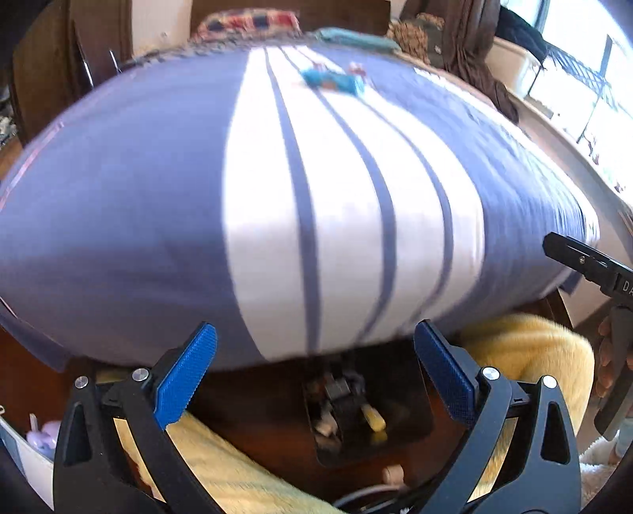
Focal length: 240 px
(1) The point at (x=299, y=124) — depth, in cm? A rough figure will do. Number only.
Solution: 20
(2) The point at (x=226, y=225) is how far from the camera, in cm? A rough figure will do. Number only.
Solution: 13
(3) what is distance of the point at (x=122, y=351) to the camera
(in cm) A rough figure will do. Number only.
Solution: 16
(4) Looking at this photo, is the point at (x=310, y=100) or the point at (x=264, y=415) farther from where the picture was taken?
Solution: point at (x=264, y=415)
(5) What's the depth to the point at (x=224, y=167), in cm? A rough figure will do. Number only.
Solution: 15
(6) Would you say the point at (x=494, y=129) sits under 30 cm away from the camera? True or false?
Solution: False.
